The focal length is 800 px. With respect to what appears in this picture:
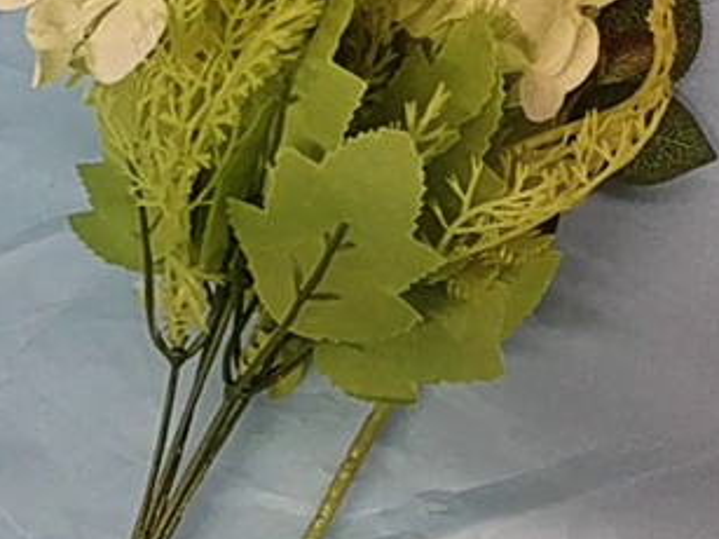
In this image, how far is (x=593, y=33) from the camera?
168 millimetres

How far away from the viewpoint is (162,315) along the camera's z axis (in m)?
0.199

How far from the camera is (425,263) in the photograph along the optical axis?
0.529 feet

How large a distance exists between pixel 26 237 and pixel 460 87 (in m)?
0.169

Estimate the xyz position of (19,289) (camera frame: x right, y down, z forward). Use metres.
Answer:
(-0.114, 0.006, 0.253)

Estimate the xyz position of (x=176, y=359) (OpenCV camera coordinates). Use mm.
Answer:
(-47, 23, 200)

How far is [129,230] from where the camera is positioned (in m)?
0.210

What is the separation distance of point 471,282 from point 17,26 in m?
0.213

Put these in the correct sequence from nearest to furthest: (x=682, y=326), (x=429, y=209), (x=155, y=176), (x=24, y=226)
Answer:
(x=429, y=209) < (x=155, y=176) < (x=682, y=326) < (x=24, y=226)

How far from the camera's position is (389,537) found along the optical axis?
0.682 ft

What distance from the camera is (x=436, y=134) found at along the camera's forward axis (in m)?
0.146

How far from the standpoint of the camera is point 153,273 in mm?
199

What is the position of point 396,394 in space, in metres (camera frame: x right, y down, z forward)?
(0.009, 0.029, 0.186)

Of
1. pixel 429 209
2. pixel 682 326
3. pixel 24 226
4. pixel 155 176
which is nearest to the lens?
pixel 429 209

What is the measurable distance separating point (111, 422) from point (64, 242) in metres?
0.065

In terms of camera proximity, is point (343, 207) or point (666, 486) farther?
point (666, 486)

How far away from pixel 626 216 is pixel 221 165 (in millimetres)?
118

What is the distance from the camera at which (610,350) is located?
21.4 centimetres

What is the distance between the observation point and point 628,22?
224 mm

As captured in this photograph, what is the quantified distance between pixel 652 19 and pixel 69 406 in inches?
7.82

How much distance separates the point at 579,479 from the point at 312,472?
2.89 inches

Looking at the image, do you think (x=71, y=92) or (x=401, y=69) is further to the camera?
(x=71, y=92)
